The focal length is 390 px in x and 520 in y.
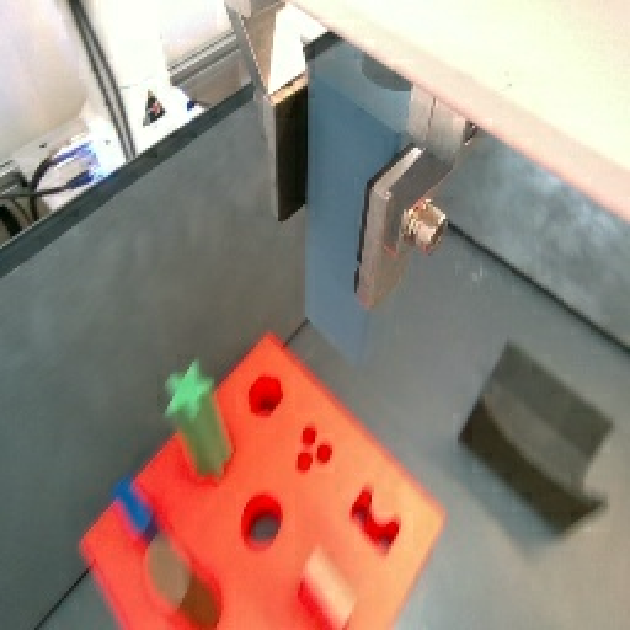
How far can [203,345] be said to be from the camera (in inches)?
16.70

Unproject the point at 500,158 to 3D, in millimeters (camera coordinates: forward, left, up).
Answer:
(550, -277, 172)

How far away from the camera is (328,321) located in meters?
0.189

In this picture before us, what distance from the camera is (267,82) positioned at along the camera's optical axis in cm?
12.3

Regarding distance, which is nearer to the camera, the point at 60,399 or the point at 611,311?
the point at 60,399

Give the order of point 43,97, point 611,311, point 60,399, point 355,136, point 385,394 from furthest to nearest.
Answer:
1. point 43,97
2. point 611,311
3. point 385,394
4. point 60,399
5. point 355,136

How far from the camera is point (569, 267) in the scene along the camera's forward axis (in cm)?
50.9

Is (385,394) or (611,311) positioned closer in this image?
(385,394)

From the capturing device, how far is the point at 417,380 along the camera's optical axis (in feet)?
1.534

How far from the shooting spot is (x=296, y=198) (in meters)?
0.156

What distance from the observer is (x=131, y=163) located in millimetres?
409

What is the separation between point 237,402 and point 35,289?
19.9 cm

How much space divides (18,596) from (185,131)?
37.6 centimetres

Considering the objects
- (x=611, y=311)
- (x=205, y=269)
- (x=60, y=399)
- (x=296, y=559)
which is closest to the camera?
(x=296, y=559)

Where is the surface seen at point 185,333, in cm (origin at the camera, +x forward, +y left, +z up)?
(41.4, 13.1, -1.3)

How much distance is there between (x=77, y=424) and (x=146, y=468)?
0.232ft

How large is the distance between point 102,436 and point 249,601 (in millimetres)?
184

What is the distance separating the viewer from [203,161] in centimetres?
42.4

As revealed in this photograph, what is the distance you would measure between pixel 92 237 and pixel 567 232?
57.2 centimetres

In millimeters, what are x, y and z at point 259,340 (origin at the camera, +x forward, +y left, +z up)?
(462, 58, -21)

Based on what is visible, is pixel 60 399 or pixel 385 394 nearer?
pixel 60 399

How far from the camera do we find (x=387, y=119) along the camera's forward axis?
0.115 m

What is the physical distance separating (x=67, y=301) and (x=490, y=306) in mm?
500
